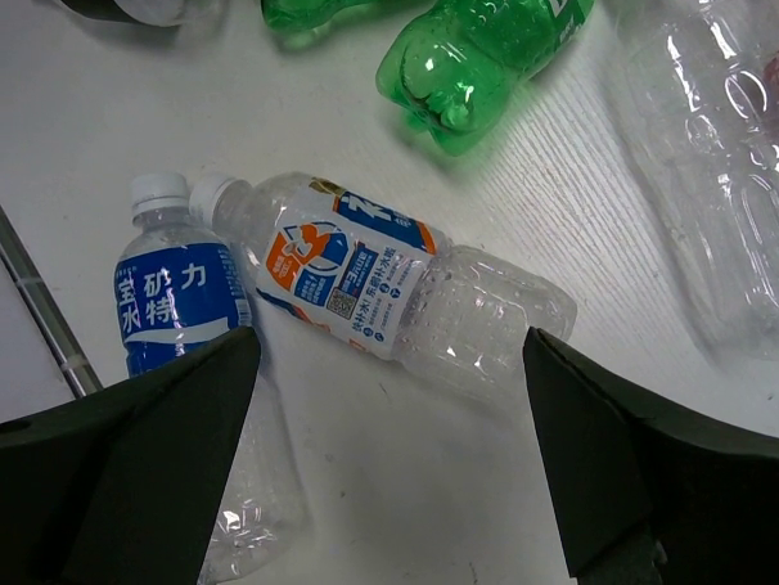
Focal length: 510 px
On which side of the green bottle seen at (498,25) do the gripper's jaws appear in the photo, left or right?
left
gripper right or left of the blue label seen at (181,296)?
right
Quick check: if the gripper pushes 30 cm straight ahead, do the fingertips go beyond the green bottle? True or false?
true
